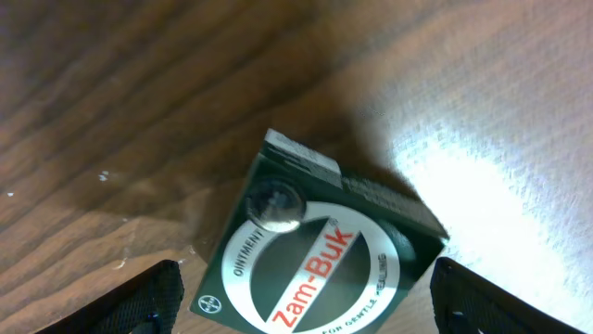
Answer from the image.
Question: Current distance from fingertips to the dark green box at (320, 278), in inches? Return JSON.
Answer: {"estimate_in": 0.3}

